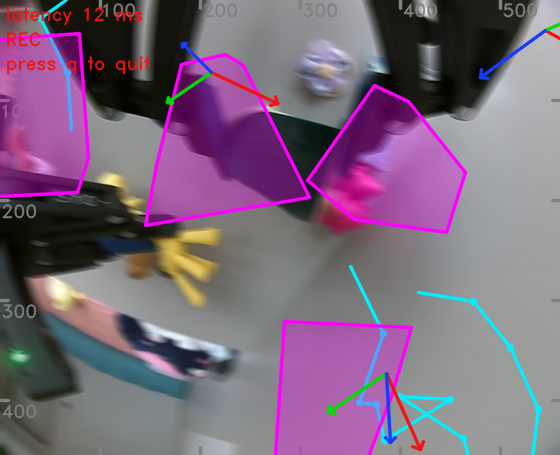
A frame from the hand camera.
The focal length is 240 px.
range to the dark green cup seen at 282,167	9.2 cm
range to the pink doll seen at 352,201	19.1 cm
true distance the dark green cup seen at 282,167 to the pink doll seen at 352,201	11.5 cm
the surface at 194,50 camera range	13.9 cm
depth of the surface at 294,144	8.7 cm
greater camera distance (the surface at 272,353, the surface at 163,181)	the surface at 272,353
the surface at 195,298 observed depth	18.4 cm
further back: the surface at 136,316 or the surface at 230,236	the surface at 136,316
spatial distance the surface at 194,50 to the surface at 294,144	14.0 cm
